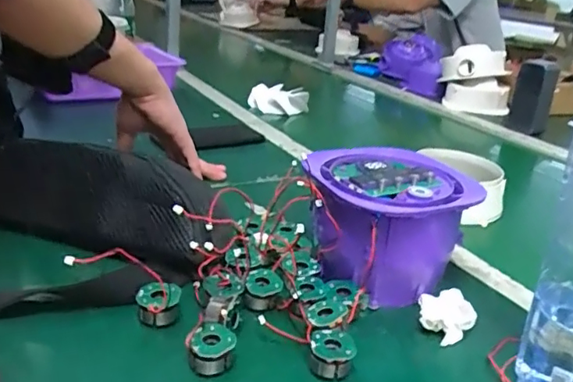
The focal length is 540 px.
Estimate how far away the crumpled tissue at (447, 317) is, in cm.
42.4
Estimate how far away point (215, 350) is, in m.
0.35
